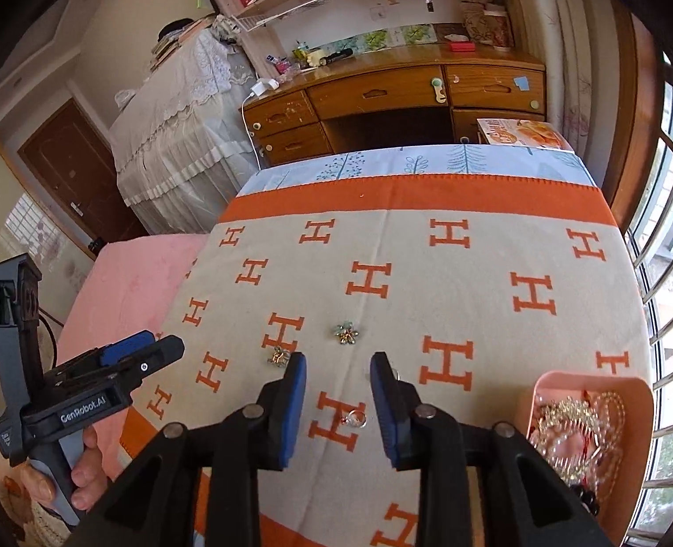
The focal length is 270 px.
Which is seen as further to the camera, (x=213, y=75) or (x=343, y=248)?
(x=213, y=75)

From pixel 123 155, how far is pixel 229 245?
1.93 m

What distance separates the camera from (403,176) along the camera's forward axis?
36.8cm

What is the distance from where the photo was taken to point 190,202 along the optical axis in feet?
4.68

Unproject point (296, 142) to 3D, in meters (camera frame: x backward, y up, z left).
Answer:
(-1.047, 0.561, 0.168)

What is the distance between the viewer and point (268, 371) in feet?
0.86

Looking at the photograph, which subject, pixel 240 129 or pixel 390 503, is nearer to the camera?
pixel 390 503

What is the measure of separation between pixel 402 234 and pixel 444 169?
0.14 metres

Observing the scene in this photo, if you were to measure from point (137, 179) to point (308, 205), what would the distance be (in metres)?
1.79

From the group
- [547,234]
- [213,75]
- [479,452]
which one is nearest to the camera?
[479,452]

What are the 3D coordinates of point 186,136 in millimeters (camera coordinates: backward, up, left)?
(-1045, 678, 726)

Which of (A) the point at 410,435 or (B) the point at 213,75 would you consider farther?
(B) the point at 213,75

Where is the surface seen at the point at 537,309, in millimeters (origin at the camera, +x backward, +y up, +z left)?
(-198, -30, -186)

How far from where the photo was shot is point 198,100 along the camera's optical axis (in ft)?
3.16

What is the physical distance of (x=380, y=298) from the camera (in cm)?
26.7

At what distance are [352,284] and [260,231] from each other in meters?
0.20

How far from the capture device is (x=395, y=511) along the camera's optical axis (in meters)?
0.14

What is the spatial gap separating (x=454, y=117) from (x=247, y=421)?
3.177ft

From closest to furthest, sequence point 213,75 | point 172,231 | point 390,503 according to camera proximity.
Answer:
point 390,503, point 213,75, point 172,231

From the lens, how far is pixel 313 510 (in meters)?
0.16

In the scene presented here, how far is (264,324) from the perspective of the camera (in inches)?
11.85

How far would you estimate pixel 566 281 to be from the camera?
19.7 centimetres

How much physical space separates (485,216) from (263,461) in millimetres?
316
